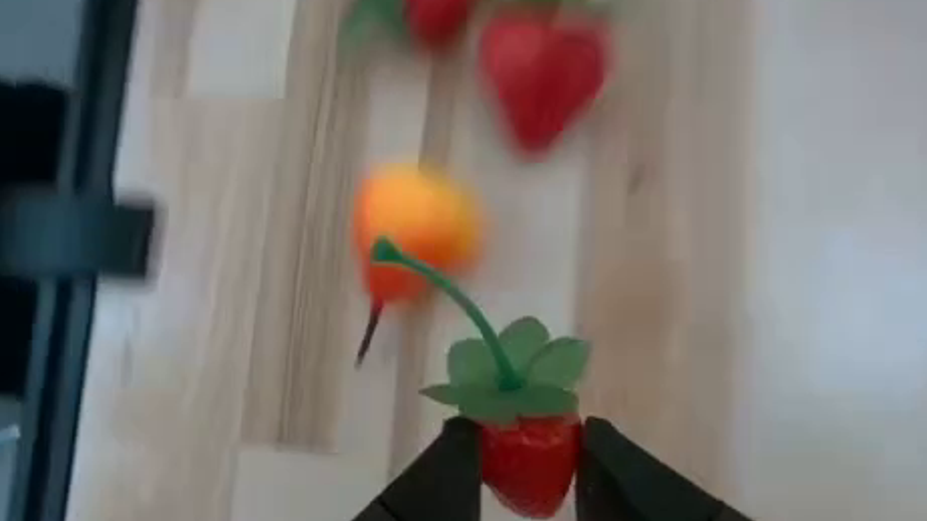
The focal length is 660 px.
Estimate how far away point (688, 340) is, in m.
0.157
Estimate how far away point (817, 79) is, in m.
0.156
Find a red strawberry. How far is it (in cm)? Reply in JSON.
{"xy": [543, 47], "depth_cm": 14.4}
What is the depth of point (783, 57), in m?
0.159
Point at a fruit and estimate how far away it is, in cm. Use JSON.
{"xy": [517, 369], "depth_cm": 11.1}
